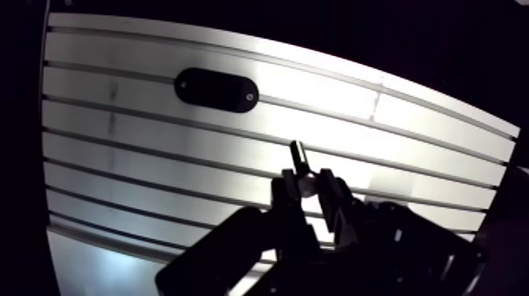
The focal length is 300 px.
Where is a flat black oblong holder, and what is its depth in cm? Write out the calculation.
Position in the image: (216, 89)
Opposite edges: (173, 82), (259, 98)
Span in pixels = √((259 - 173)² + (98 - 82)²) = 87 px
Physical span ≈ 10.7 cm
Depth = focal length × physical span / span in pixels = 300 × 10.7 / 87 = 36.9 cm
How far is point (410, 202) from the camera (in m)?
0.435
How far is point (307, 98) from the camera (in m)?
0.375
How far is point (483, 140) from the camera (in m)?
0.402
